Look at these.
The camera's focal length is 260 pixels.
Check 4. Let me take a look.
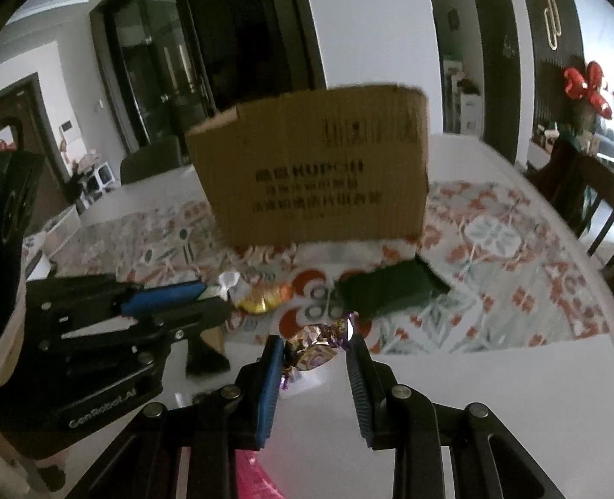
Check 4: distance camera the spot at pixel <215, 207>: Somewhere near 28.0 centimetres.
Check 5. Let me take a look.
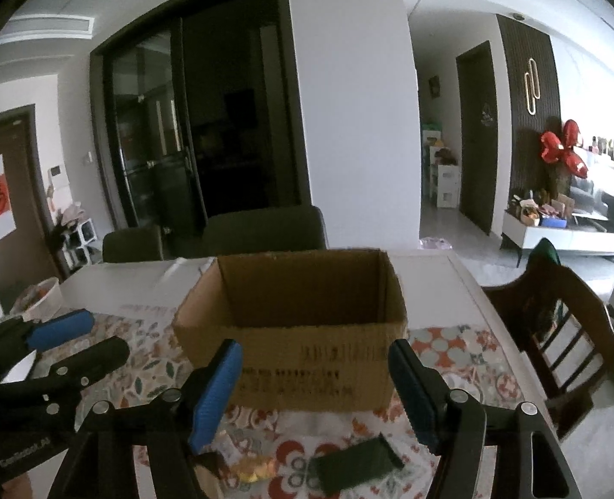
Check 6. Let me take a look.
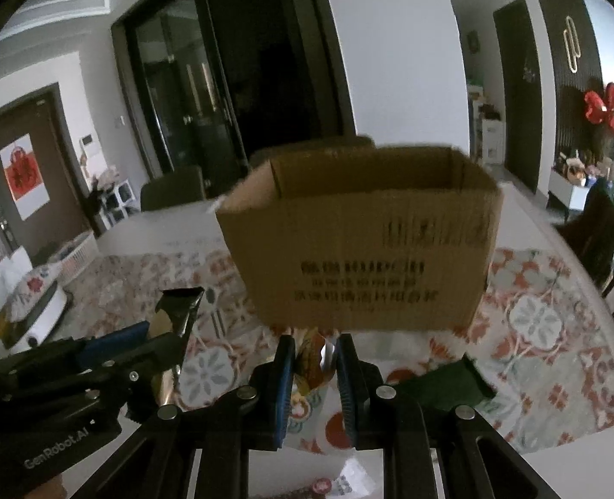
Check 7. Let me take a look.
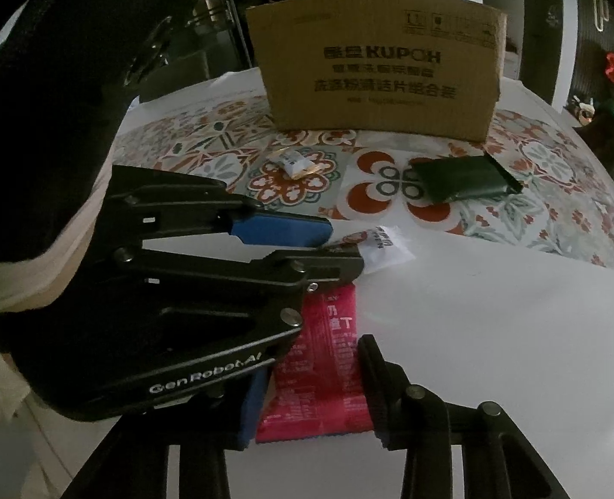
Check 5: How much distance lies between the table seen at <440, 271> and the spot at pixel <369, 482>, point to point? Close to 45.8 centimetres.
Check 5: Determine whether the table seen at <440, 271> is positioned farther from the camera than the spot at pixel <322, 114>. no
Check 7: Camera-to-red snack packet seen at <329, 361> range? Depth: 9.9 centimetres.
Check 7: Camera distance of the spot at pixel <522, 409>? Close to 8.1 centimetres.
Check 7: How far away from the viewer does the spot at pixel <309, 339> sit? That's 10.5 centimetres.
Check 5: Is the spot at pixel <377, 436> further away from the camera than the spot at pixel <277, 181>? no
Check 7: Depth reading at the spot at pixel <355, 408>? Around 9.0 centimetres.
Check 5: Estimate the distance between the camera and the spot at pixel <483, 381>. The spot at pixel <483, 381> sits about 26.9 centimetres away.
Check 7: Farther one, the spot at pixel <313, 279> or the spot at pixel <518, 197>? It's the spot at pixel <518, 197>.
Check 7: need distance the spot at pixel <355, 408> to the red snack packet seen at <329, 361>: Roughly 2.2 centimetres.
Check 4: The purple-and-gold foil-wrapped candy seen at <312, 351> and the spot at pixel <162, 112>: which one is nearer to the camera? Looks like the purple-and-gold foil-wrapped candy seen at <312, 351>.
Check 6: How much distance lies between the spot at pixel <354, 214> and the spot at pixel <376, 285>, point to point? Straight line: 6.9 centimetres.
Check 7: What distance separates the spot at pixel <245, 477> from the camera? I'd say 8.8 centimetres.
